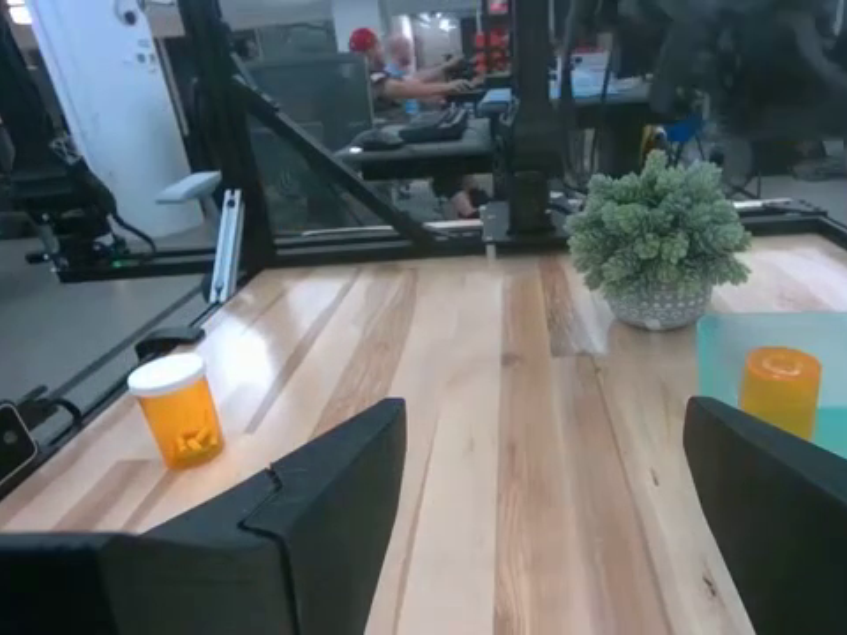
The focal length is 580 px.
[request] How far do the fingertips need to slide left or right to match up with the orange bottle, in cm?
[reply] right by 14.6 cm
[request] remaining end effector advance to the orange bottle, in cm?
[reply] 18.0 cm
